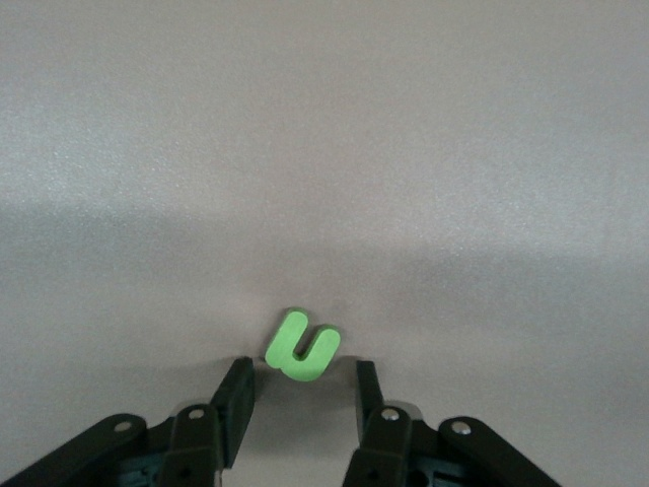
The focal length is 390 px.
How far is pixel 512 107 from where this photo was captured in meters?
0.16

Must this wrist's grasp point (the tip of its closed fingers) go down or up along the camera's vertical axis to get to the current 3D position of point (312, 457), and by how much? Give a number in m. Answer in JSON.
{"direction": "down", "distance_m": 0.023}

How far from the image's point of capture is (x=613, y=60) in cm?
16.1

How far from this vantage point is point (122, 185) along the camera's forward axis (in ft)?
0.49

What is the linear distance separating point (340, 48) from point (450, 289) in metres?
0.11

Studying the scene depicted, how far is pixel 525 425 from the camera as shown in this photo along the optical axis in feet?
0.54

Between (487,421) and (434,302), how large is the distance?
0.06 meters

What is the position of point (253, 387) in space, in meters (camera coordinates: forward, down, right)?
(0.157, 0.056, -0.030)

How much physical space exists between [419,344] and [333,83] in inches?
4.32

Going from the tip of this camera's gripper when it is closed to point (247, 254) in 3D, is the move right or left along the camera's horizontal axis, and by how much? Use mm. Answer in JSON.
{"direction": "left", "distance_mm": 21}

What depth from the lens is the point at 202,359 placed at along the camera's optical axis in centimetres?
15.5

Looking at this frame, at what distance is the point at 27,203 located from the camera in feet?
0.48

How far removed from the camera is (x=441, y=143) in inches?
6.20

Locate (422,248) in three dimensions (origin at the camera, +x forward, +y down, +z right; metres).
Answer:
(0.159, 0.000, 0.038)

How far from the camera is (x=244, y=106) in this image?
15.1cm

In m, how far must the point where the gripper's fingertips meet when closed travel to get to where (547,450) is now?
0.11

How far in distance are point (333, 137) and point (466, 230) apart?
0.216 feet

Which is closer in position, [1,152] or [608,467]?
[1,152]

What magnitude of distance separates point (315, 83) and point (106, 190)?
90 mm

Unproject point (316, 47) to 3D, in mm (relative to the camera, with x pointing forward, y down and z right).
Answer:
(152, -78, -4)

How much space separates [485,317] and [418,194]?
0.190ft

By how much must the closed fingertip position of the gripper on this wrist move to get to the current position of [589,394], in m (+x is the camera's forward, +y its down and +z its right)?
(0.002, 0.000, 0.122)

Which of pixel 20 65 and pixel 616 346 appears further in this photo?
pixel 616 346

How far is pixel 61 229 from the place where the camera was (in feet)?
0.49

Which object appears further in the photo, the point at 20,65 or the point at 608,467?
the point at 608,467
